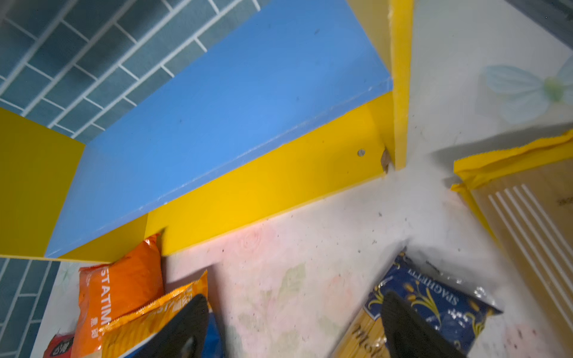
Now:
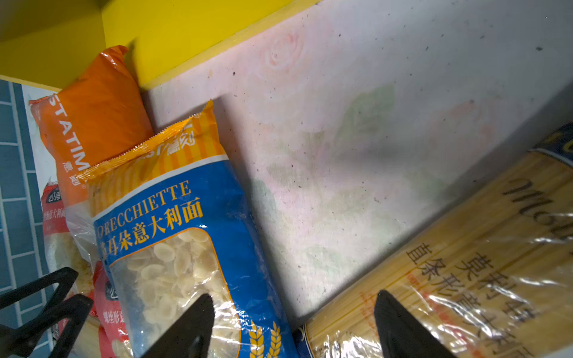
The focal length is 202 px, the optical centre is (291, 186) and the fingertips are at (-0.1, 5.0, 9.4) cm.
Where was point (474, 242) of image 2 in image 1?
out of view
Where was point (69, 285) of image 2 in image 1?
out of view
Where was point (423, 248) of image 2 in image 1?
out of view
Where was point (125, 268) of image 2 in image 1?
out of view
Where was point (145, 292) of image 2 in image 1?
out of view
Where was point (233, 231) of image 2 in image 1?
out of view
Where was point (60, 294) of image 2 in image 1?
out of view
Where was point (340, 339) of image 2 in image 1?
out of view
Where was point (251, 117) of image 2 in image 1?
[230, 279]
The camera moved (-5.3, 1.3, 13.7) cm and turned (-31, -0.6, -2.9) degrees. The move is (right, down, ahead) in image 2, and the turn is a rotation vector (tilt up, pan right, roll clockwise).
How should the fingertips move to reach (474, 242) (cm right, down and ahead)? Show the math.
In image 1: out of view, so can't triangulate
Estimated depth ~ 11.6 cm
Right of the camera ~ 10.5 cm
Down from the camera ~ 3.0 cm
Offset = (right, down, depth) - fingertips = (10.5, 3.0, 11.6) - (-0.1, 5.0, 9.4) = (10.6, -2.0, 2.2) cm
If I closed now, would that point be between the fingertips? no
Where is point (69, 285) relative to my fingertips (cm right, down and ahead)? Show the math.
In image 1: out of view, so can't triangulate
Estimated depth ~ 20.2 cm
Right of the camera ~ -22.3 cm
Down from the camera ~ 9.3 cm
Offset = (right, down, depth) - fingertips = (-22.3, 9.3, 20.2) - (-0.1, 5.0, 9.4) = (-22.2, 4.3, 10.8) cm
If I closed now, would that point be between the fingertips? no
